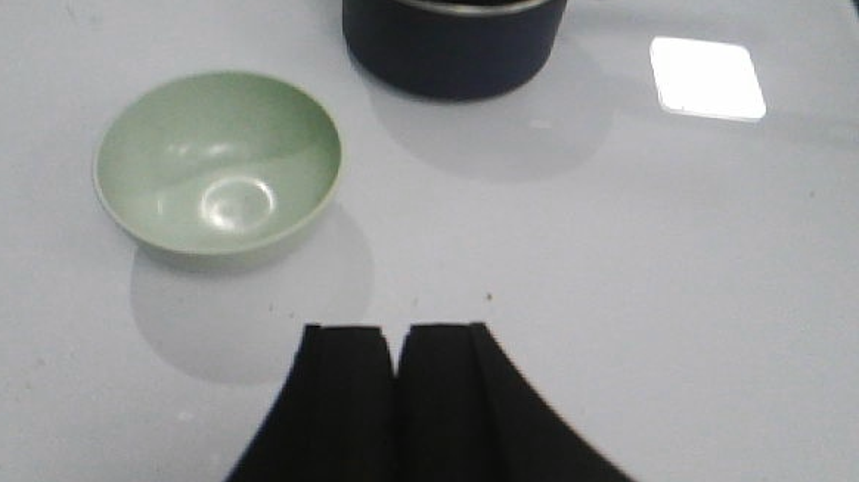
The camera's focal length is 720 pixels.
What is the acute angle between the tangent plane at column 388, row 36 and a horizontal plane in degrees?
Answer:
83 degrees.
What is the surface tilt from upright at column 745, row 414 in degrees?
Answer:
90 degrees.
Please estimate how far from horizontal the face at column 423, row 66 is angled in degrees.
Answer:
85 degrees.
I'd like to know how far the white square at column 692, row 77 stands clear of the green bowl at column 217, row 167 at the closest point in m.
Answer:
0.253 meters.
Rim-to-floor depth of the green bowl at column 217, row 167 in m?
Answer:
0.051 meters.
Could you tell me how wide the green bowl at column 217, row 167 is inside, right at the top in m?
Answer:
0.129 meters.
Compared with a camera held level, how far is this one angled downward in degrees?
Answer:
55 degrees.
